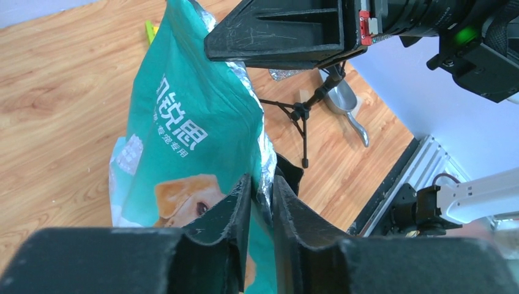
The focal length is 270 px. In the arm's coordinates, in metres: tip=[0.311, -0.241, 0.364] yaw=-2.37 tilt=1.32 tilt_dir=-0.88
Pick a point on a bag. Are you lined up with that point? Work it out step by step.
Bag: pixel (195, 143)
Spot straight below the gripper: (261, 180)
Gap right in the image ≈ -0.037 m
Gap up in the image ≈ 0.033 m
Image right, in the arm's axes = (cos(yaw), sin(yaw)) = (cos(-2.37), sin(-2.37)) = (-0.717, -0.697)
Image up, in the arm's axes = (-sin(yaw), cos(yaw)) = (0.697, -0.717)
Move = gap right · image right + gap up · image up = -0.037 · (-0.717, -0.697) + 0.033 · (0.697, -0.717) = (0.050, 0.002) m
Target = tip + move = (0.311, -0.241) + (0.050, 0.002) = (0.361, -0.239) m
Distance to move = √(0.050² + 0.002²) = 0.050 m
Lined up (within 0.02 m)? 0.050 ≥ 0.02, so no
